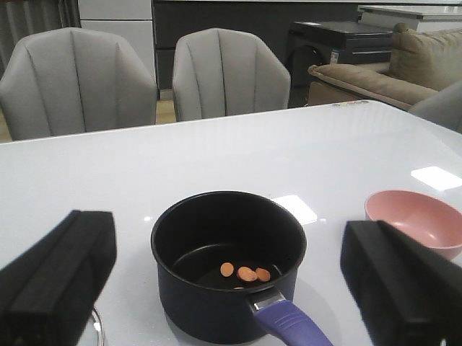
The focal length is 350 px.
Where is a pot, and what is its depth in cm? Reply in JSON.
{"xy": [209, 230], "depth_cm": 47.0}
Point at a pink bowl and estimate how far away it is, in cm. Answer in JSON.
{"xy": [429, 220], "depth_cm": 51.9}
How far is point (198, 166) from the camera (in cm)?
69.0
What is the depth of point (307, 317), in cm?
29.3
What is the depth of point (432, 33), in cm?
173.7
